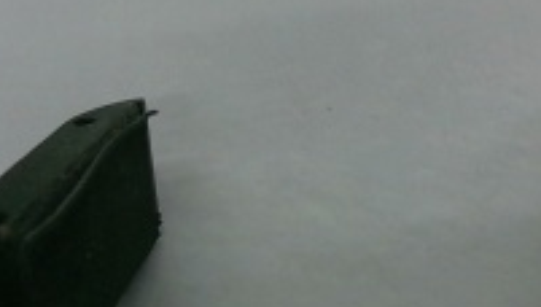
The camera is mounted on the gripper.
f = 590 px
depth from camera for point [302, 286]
Close to 9.9 cm.
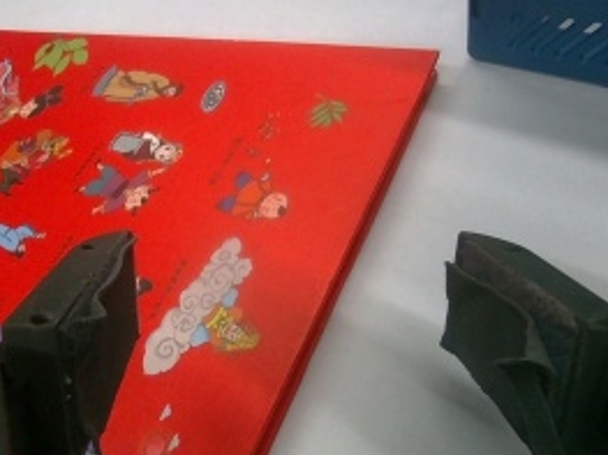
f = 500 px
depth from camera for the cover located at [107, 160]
Close to 18.5 cm.
